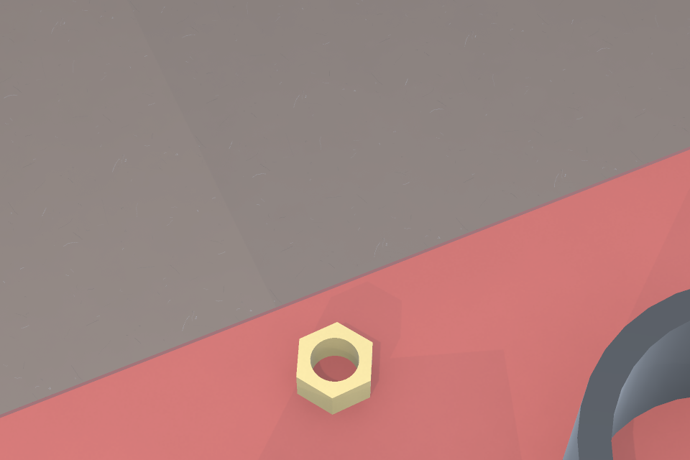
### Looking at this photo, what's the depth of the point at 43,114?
152 cm

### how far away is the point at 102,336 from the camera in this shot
138 cm

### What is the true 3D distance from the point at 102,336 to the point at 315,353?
103 cm

